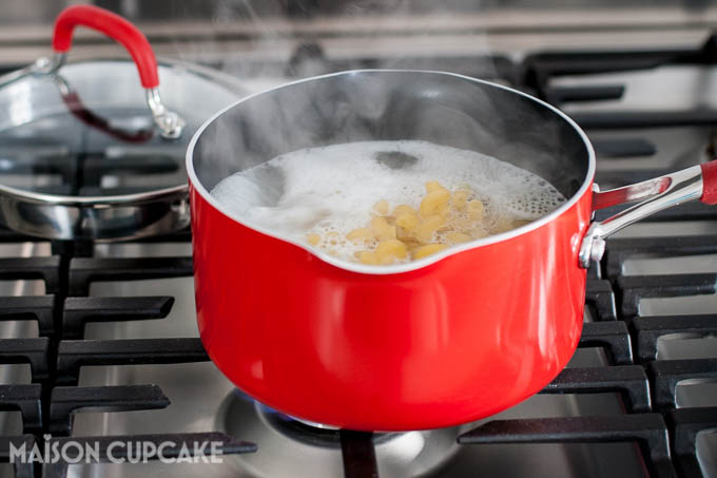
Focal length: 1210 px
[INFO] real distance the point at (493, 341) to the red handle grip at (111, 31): 30.5 cm
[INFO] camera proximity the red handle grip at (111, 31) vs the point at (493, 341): The point at (493, 341)
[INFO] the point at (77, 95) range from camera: 73.6 cm
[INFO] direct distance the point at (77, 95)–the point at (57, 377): 23.1 cm
